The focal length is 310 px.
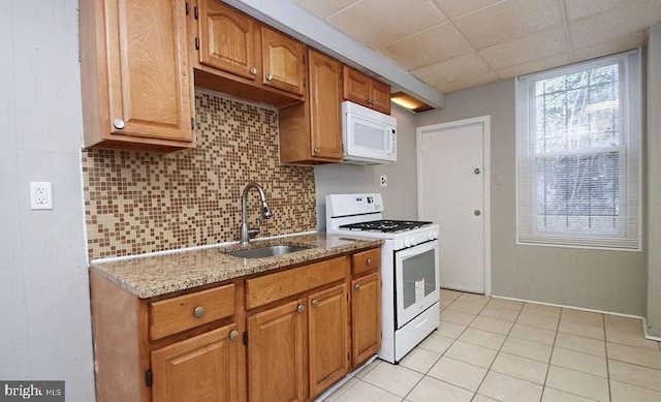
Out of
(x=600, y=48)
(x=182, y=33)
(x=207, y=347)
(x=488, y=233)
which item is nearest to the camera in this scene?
(x=207, y=347)

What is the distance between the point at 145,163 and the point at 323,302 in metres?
1.20

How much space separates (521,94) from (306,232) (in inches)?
104

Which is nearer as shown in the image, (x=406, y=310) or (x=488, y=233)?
(x=406, y=310)

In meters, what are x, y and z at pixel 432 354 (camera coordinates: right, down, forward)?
(0.73, 1.10, 2.23)

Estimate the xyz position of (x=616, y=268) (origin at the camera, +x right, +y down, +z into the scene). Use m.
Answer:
(2.57, 0.60, 2.80)

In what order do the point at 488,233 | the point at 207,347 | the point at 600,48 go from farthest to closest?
the point at 488,233 → the point at 600,48 → the point at 207,347

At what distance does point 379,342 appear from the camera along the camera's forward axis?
6.99ft

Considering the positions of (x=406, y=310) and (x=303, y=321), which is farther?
(x=406, y=310)

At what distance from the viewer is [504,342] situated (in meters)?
2.38

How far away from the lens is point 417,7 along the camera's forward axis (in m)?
1.98

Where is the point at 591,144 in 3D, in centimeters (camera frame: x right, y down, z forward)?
(240, -52, 287)

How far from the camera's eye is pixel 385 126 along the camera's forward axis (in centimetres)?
271

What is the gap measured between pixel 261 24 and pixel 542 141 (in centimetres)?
287

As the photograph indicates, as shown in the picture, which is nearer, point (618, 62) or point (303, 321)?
point (303, 321)

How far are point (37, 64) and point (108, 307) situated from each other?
1076 mm

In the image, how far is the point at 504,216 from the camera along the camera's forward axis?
3332mm

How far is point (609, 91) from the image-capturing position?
2.77 meters

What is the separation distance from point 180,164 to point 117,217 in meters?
0.42

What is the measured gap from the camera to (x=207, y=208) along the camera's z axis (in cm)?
189

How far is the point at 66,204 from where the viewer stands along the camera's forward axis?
55.1 inches

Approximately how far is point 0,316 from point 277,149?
164 centimetres

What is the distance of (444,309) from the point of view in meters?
3.12
